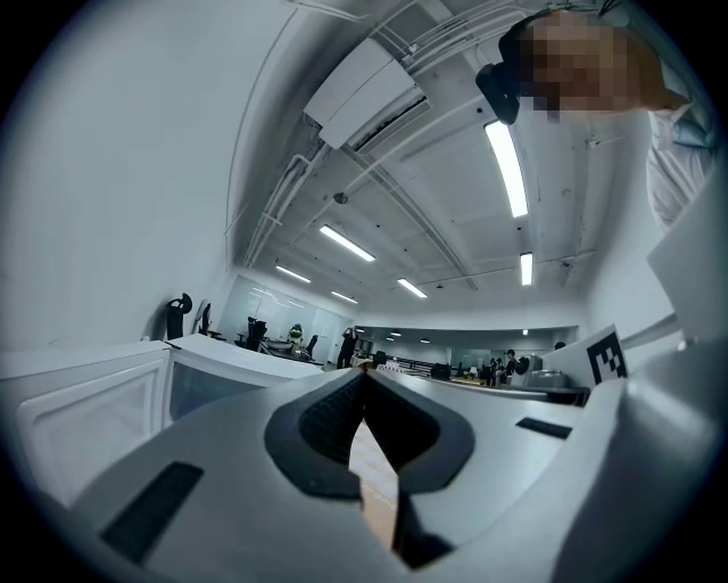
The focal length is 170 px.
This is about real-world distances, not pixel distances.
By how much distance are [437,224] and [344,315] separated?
12.660 ft

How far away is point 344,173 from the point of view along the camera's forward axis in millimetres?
2516

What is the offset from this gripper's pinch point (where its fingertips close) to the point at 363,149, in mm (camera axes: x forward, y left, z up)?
(1371, 19, 1481)

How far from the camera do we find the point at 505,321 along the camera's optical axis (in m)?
3.954

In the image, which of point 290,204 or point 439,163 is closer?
point 439,163

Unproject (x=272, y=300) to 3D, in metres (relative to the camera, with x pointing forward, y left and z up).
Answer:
(4.898, 2.820, -0.345)

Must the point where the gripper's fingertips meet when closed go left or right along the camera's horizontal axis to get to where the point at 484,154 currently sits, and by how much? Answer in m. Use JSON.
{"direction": "right", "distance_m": 1.531}

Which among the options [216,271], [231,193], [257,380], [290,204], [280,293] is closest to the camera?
[257,380]

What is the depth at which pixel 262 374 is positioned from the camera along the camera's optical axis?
0.328m

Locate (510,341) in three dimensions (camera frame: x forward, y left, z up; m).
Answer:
(4.162, -4.399, -1.581)

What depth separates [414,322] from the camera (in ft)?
16.766

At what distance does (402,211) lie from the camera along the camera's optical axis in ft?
9.886

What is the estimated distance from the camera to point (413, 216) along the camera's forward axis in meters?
2.845

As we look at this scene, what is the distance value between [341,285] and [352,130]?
4.743 meters

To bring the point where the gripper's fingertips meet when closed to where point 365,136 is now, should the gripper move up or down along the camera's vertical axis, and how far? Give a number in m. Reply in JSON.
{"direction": "up", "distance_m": 1.550}

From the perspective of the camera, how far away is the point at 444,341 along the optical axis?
16.023ft

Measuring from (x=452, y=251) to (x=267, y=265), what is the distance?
5340 millimetres

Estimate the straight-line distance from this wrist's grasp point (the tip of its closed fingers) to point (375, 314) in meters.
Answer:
5.558

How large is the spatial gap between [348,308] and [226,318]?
3.807 metres

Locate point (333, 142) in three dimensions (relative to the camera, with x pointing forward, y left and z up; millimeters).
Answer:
(1392, 304, 1450)

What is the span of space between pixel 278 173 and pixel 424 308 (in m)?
5.062

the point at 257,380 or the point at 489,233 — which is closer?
the point at 257,380

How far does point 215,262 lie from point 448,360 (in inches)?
240.31

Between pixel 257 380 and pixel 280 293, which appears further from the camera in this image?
pixel 280 293

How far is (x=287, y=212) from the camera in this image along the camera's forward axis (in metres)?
3.717

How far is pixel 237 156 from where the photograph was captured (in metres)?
0.987

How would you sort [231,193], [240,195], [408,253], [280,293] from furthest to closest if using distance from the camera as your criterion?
1. [280,293]
2. [408,253]
3. [240,195]
4. [231,193]
